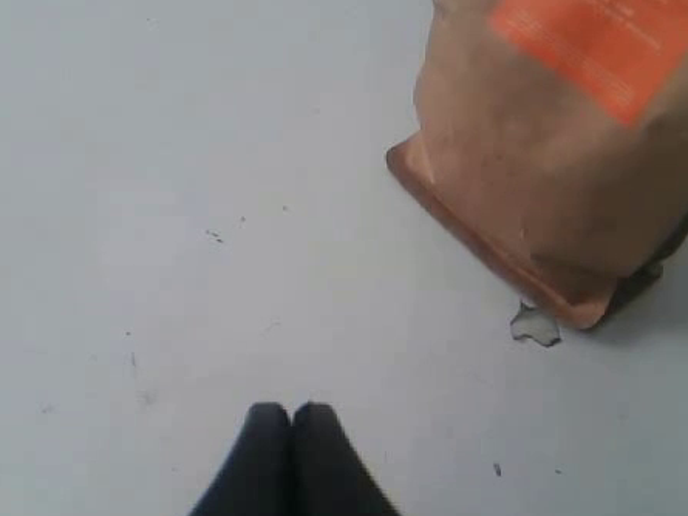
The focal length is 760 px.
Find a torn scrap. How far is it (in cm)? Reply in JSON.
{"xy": [535, 325], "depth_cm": 31.6}
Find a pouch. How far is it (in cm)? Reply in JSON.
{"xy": [577, 119], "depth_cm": 26.3}
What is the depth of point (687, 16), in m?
0.230
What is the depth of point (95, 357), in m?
0.286
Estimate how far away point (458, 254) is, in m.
0.336
